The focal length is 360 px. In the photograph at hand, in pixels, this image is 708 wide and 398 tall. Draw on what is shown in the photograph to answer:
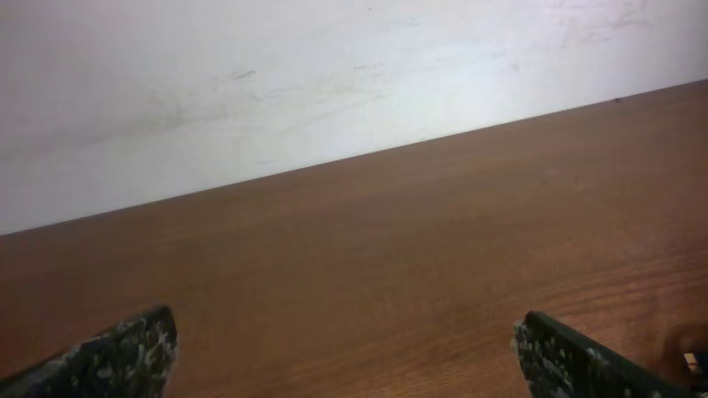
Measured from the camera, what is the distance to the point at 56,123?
53.3 cm

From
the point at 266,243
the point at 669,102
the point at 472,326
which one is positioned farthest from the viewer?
the point at 669,102

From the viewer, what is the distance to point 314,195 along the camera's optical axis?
537 millimetres

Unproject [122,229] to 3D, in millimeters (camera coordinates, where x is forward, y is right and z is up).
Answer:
(538, -351, -45)

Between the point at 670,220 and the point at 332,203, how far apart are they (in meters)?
0.383

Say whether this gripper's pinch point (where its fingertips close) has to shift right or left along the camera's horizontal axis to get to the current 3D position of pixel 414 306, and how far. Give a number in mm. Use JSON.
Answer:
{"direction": "right", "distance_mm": 54}

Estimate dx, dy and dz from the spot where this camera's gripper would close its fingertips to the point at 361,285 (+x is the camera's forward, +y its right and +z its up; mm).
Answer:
(261, 7, -51)

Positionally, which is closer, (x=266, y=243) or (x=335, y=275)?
(x=335, y=275)

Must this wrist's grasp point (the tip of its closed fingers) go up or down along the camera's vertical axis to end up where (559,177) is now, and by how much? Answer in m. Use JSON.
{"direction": "up", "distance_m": 0.063}

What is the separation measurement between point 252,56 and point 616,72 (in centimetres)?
64.8

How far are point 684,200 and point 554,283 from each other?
20.9 cm

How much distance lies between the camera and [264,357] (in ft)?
0.982

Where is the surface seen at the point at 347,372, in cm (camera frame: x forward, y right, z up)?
(27.6, -0.5, -13.3)

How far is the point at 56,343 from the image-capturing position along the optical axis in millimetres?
351

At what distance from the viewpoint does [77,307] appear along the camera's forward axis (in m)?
0.393

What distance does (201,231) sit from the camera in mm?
497

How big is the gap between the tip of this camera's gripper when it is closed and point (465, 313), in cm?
24.1

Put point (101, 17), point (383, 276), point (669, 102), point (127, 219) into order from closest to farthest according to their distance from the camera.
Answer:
point (383, 276), point (101, 17), point (127, 219), point (669, 102)

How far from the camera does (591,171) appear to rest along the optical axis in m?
0.469

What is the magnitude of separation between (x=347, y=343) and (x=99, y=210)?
1.761 ft

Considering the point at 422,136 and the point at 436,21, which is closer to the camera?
the point at 436,21

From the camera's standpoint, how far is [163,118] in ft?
1.826

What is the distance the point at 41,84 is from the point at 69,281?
11.40 inches

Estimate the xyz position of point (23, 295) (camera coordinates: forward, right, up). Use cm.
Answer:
(43.0, -40.0, -11.6)

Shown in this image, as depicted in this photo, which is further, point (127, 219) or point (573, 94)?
point (573, 94)

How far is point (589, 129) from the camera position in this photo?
584 mm

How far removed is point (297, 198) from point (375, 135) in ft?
0.622
